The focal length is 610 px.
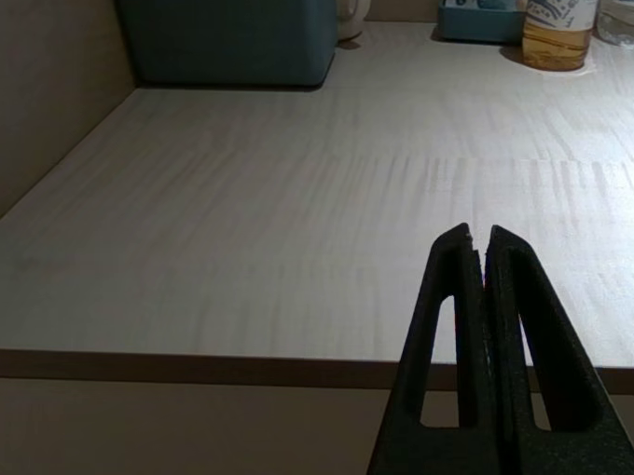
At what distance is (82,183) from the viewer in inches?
16.19

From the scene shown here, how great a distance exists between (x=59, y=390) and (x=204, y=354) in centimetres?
7.5

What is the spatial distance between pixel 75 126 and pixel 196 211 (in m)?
0.135

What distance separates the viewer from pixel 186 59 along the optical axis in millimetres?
507

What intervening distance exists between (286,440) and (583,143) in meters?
0.284

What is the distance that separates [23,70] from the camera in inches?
15.82

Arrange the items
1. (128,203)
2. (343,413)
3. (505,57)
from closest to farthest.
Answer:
(343,413) → (128,203) → (505,57)

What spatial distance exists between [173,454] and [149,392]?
45 mm

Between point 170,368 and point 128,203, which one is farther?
point 128,203

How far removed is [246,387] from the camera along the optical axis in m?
0.281

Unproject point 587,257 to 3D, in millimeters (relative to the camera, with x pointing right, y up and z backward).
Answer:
(145, -10, -306)

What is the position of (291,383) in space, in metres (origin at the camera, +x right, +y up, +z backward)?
(-0.011, -0.066, -0.276)

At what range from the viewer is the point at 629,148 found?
1.306 ft

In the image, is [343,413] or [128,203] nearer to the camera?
[343,413]

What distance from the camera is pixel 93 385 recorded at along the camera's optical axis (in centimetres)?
29.3

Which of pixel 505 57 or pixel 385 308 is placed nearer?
pixel 385 308

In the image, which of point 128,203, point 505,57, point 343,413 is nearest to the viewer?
point 343,413

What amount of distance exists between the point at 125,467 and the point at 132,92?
0.307 metres

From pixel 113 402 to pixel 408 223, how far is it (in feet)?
0.577

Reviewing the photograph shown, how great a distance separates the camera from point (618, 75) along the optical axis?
0.510 meters

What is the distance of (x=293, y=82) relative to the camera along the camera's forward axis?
0.504m

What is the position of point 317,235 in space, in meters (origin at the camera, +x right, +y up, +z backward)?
(0.002, 0.001, -0.344)

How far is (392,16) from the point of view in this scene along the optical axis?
0.650 metres
